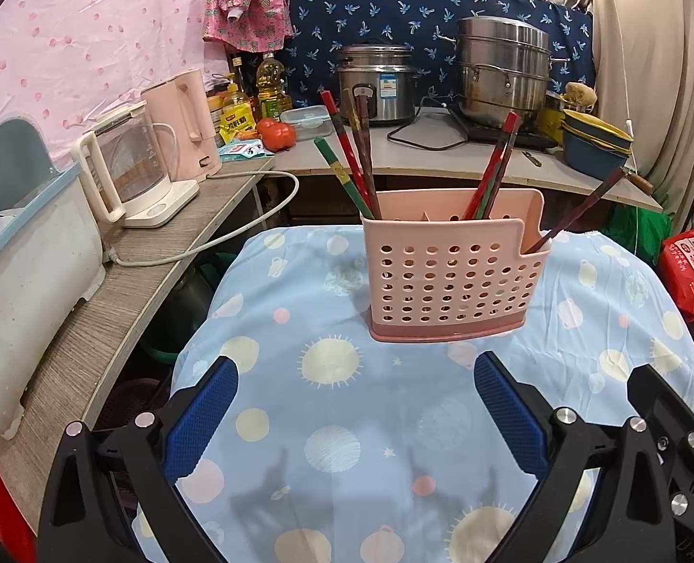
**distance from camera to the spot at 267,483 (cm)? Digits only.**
20.9

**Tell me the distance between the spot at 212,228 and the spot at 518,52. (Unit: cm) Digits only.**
80.3

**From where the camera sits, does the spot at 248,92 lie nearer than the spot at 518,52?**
No.

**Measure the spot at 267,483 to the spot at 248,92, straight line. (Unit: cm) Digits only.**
105.2

